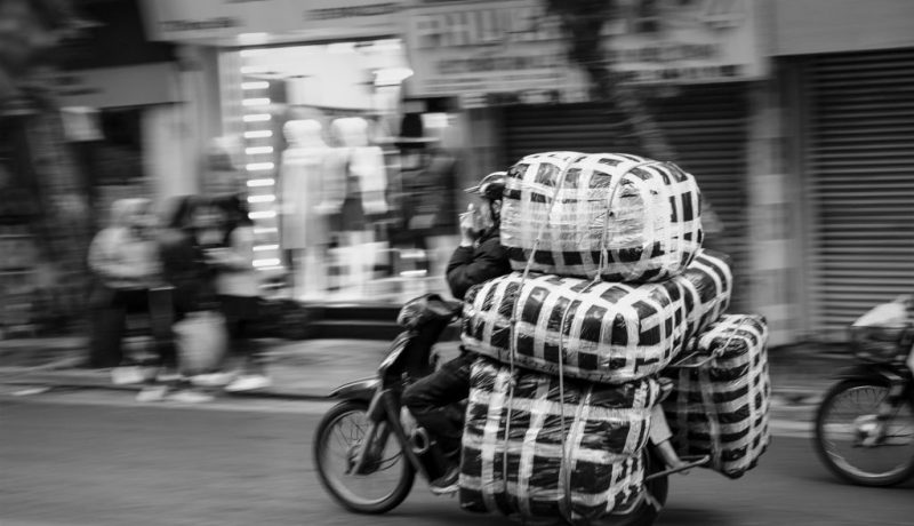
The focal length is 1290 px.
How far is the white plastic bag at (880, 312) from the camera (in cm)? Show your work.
Edge pixels: (852, 325), (913, 305)
Actual size: about 33.5 cm
Size in pixels = sqrt((913 - 852)^2 + (325 - 305)^2) = 64 px
Depth = focal length * actual size / size in pixels = 1290 * 33.5 / 64 = 675.2 cm
